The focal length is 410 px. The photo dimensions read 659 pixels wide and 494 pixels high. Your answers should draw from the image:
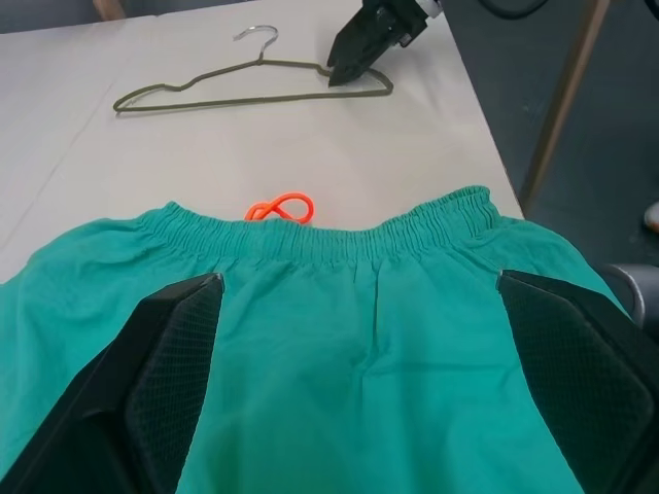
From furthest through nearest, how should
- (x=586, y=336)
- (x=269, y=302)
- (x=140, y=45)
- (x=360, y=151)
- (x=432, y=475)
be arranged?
1. (x=140, y=45)
2. (x=360, y=151)
3. (x=269, y=302)
4. (x=432, y=475)
5. (x=586, y=336)

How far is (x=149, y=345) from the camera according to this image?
6.7 cm

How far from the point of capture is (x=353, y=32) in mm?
348

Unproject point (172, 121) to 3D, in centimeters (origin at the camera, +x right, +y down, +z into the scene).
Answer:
(-14.3, -11.7, 37.0)

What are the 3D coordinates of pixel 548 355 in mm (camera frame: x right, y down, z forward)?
(44, 22, 82)

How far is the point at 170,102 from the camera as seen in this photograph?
0.39 meters

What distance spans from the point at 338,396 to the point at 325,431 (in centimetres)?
1.6

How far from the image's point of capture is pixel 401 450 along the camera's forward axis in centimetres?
17.4

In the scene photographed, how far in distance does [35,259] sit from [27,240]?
0.07m

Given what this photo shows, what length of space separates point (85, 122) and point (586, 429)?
444mm

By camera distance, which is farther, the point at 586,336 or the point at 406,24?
the point at 406,24

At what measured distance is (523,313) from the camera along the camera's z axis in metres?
0.09

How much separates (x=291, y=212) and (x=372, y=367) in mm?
129

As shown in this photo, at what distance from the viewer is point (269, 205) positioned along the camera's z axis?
0.26 meters

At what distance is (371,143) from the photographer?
0.33 m

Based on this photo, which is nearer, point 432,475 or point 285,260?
point 432,475

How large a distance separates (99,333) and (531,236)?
0.792 ft

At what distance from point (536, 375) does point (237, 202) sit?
246 mm

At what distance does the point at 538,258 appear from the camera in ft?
0.70

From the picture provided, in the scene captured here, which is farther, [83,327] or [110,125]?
[110,125]

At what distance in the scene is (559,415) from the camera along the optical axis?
3.07 inches

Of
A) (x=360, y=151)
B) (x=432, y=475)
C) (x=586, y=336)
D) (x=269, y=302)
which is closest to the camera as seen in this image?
(x=586, y=336)

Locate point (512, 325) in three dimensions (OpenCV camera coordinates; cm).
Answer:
(4.4, 1.9, 9.8)
